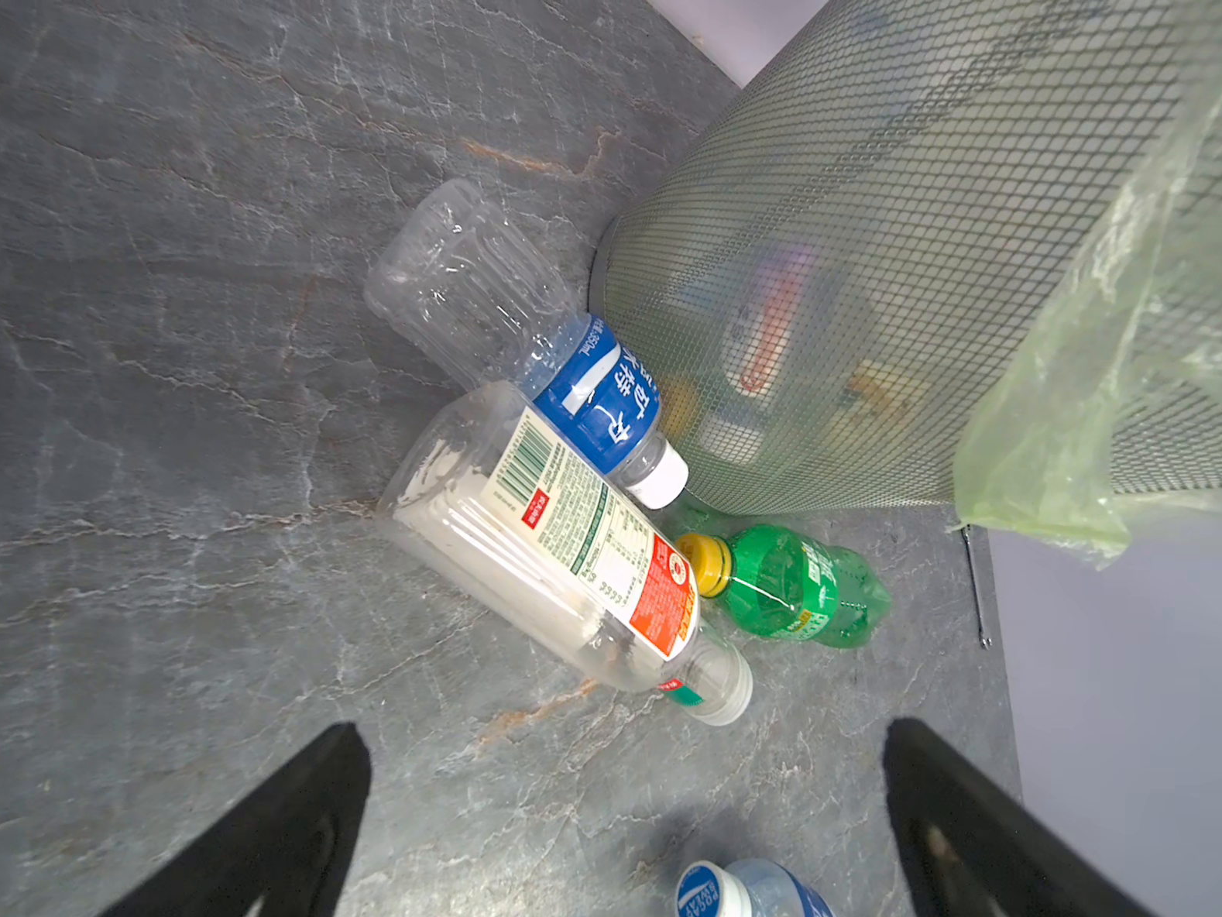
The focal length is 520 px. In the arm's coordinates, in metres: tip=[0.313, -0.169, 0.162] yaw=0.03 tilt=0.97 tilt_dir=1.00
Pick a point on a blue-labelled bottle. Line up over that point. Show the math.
Blue-labelled bottle: pixel (468, 292)
Spot straight below the gripper: (374, 682)
Offset right in the image ≈ 0.001 m
Offset up in the image ≈ 0.131 m
Image right, in the arm's axes = (cos(yaw), sin(yaw)) = (cos(0.03), sin(0.03)) = (1.000, 0.030)
Image up, in the arm's axes = (-sin(yaw), cos(yaw)) = (-0.030, 1.000)
Move = offset right · image right + offset up · image up = 0.001 · (1.000, 0.030) + 0.131 · (-0.030, 1.000) = (-0.003, 0.131) m
Target = tip + move = (0.313, -0.169) + (-0.003, 0.131) = (0.310, -0.038) m
Length of the move = √((-0.003)² + 0.131²) = 0.131 m
Lined up before the move (within 0.02 m)? 0.131 ≥ 0.02, so no
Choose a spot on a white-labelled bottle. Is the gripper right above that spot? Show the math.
White-labelled bottle: pixel (499, 505)
Spot straight below the gripper: (374, 682)
Offset right in the image ≈ 0.012 m
Offset up in the image ≈ 0.055 m
Image right, in the arm's axes = (cos(yaw), sin(yaw)) = (cos(0.03), sin(0.03)) = (1.000, 0.030)
Image up, in the arm's axes = (-sin(yaw), cos(yaw)) = (-0.030, 1.000)
Move = offset right · image right + offset up · image up = 0.012 · (1.000, 0.030) + 0.055 · (-0.030, 1.000) = (0.010, 0.055) m
Target = tip + move = (0.313, -0.169) + (0.010, 0.055) = (0.323, -0.114) m
Length of the move = √(0.010² + 0.055²) = 0.056 m
Lined up (within 0.02 m)? 0.056 ≥ 0.02, so no
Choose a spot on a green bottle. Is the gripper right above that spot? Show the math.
Green bottle: pixel (798, 589)
Spot straight below the gripper: (374, 682)
Offset right in the image ≈ 0.203 m
Offset up in the image ≈ 0.036 m
Image right, in the arm's axes = (cos(yaw), sin(yaw)) = (cos(0.03), sin(0.03)) = (1.000, 0.030)
Image up, in the arm's axes = (-sin(yaw), cos(yaw)) = (-0.030, 1.000)
Move = offset right · image right + offset up · image up = 0.203 · (1.000, 0.030) + 0.036 · (-0.030, 1.000) = (0.202, 0.042) m
Target = tip + move = (0.313, -0.169) + (0.202, 0.042) = (0.515, -0.127) m
Length of the move = √(0.202² + 0.042²) = 0.206 m
Lined up (within 0.02 m)? 0.206 ≥ 0.02, so no
